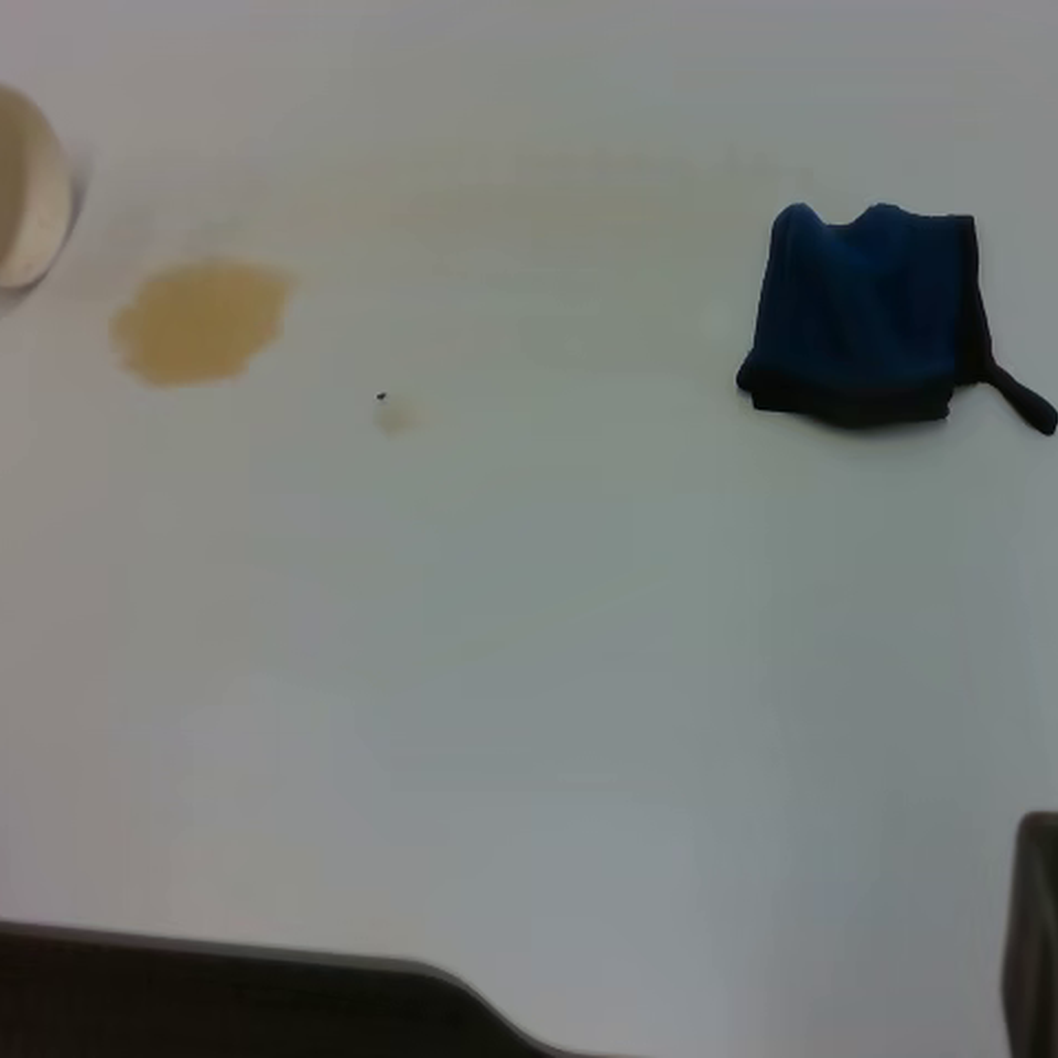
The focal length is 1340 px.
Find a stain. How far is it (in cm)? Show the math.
Position in the image: (195, 325)
Endpoints: (116, 339), (282, 306)
Size in the image = √((282 − 116)² + (339 − 306)²) = 169 px
Actual size ≈ 7.6 cm
Distance from the camera = focal length × actual size / size in the image = 1340 × 7.6 / 169 = 60.3 cm
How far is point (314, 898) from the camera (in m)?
0.474
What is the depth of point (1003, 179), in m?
0.664
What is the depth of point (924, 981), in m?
0.452
